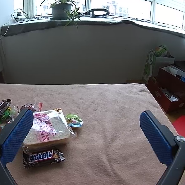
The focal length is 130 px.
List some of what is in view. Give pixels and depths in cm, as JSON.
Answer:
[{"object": "bagged bread slice", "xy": [49, 130], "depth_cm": 24.0}]

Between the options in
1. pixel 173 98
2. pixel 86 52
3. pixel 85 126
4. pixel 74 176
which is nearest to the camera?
pixel 74 176

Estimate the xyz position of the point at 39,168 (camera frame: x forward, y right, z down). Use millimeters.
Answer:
(207, -100, 154)

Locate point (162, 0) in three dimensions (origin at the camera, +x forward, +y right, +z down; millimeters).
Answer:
(1245, 1000, -1217)

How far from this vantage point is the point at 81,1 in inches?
48.04

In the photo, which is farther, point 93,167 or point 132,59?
point 132,59

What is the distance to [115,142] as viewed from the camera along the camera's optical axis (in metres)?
0.277

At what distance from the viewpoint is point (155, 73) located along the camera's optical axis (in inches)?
34.05

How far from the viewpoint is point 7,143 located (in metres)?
0.064

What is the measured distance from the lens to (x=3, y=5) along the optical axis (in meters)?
0.625

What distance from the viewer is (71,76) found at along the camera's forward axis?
910mm

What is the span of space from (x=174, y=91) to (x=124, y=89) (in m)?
0.482

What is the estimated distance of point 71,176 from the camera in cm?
20.4

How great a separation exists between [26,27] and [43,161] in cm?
78.8

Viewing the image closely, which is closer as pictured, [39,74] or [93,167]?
[93,167]

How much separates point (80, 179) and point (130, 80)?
2.987ft

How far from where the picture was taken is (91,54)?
2.748 feet

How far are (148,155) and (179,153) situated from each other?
0.224 meters
